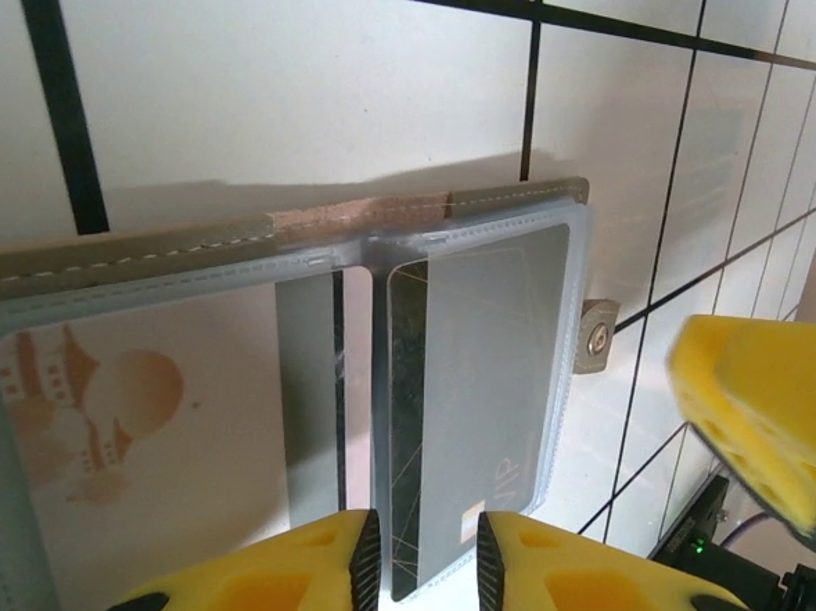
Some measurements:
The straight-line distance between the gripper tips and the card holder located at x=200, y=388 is 45 mm.
